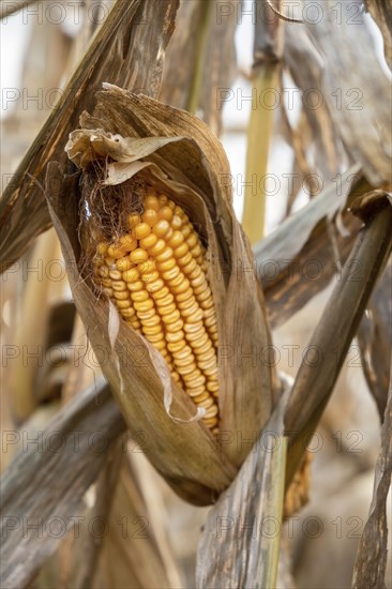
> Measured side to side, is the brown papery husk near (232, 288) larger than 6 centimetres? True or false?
true
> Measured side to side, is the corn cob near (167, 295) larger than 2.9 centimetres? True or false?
true
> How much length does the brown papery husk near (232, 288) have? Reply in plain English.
21.3 centimetres end to end.
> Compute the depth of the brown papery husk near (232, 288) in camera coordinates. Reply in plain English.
It's about 65.3 centimetres away.
